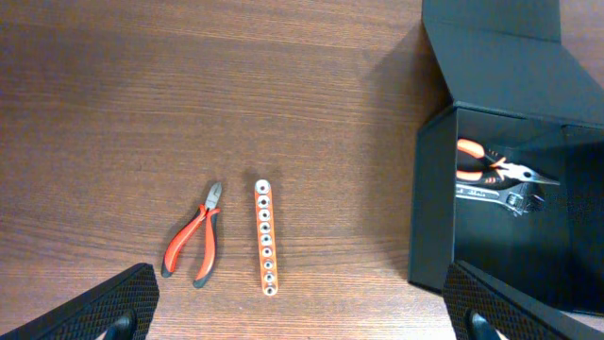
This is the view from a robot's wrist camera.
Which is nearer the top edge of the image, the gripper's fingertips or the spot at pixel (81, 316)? the gripper's fingertips
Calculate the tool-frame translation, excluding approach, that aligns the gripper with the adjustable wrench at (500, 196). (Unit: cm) right: 23.5; down: 11.5
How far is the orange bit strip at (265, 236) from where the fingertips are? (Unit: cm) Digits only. 23.3
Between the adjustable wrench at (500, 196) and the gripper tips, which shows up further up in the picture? the adjustable wrench at (500, 196)
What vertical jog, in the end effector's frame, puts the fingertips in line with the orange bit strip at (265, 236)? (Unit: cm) down: 13.2
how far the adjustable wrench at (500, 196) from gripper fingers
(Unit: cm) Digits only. 35.5
